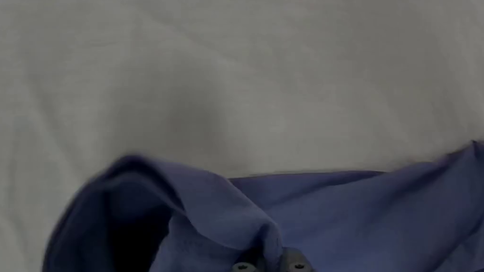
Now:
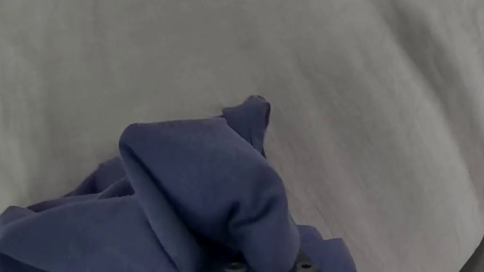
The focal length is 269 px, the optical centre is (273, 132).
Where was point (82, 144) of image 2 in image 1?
[375, 137]
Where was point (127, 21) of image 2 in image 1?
[387, 69]
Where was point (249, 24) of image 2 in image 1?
[445, 96]
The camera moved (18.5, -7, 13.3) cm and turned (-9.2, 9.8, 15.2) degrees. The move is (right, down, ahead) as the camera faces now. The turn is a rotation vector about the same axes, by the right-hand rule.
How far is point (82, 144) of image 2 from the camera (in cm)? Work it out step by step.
Same point in image 1: (375, 137)
Lens distortion: too large to triangulate
Estimated depth ≈ 15.6 cm
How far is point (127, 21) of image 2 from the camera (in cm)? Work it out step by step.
Same point in image 1: (387, 69)
Lens distortion: too large to triangulate
Estimated depth ≈ 19.6 cm
